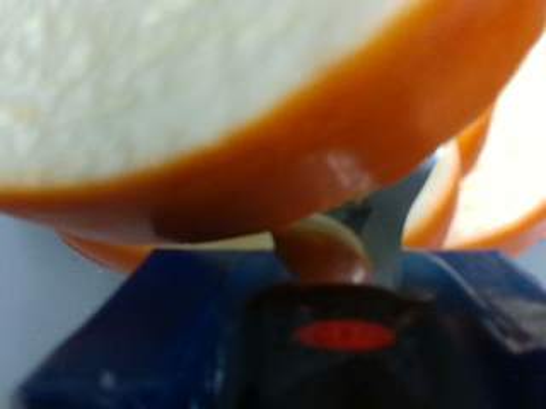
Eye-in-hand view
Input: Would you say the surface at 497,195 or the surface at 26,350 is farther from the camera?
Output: surface at 26,350
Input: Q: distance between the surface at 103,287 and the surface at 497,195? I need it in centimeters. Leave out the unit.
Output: 11
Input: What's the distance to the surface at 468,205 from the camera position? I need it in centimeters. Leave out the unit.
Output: 12
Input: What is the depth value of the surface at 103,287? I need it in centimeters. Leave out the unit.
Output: 15
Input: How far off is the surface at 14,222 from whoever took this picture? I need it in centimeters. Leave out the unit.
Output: 16
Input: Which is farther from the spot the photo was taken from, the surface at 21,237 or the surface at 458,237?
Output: surface at 21,237
